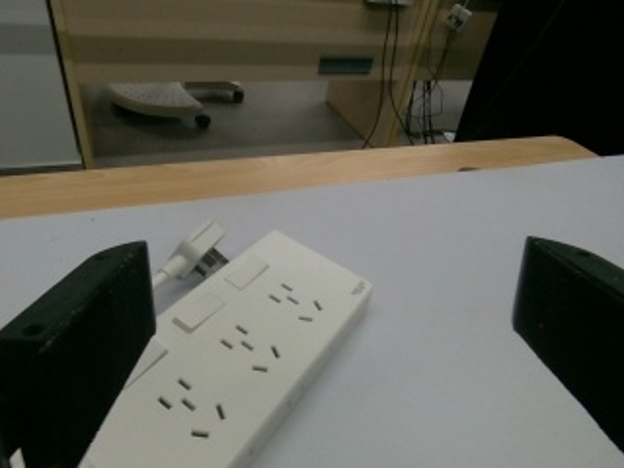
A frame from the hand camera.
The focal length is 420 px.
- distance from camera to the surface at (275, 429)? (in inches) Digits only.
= 8.7
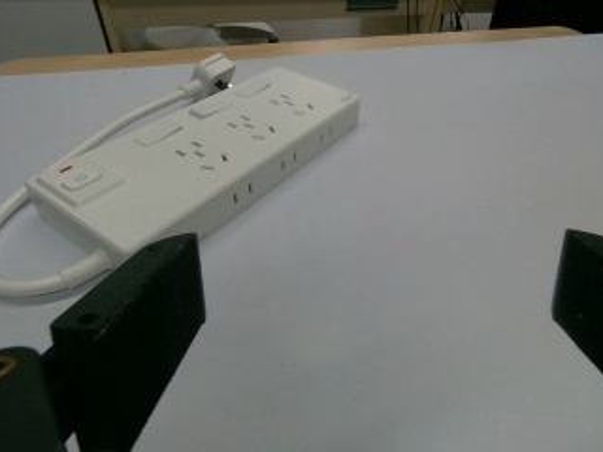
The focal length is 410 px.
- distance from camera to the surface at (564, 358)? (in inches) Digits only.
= 7.2
